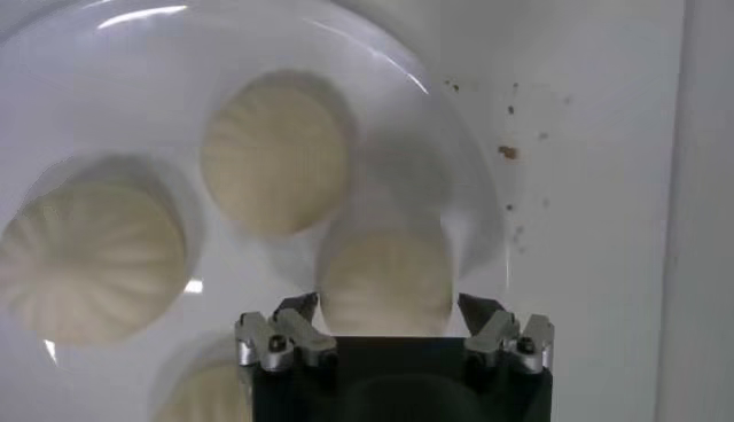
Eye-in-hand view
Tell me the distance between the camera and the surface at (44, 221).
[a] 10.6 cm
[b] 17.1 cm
[b] 17.1 cm

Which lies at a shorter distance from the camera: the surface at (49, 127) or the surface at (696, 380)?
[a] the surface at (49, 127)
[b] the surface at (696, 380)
[a] the surface at (49, 127)

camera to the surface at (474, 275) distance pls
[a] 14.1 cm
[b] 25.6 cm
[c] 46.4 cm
[b] 25.6 cm

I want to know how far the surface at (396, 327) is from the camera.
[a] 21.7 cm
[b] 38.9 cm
[a] 21.7 cm

